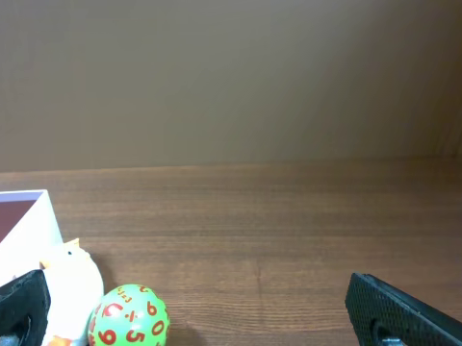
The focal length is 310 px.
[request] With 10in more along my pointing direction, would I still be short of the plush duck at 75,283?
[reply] no
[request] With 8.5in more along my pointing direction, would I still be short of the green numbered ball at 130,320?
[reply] no
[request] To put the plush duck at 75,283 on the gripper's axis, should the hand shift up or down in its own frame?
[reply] down
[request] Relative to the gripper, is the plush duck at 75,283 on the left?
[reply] yes
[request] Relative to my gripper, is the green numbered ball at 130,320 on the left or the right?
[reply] left
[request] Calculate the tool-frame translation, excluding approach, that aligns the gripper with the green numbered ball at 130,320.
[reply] 2.3in to the left and 5.1in down
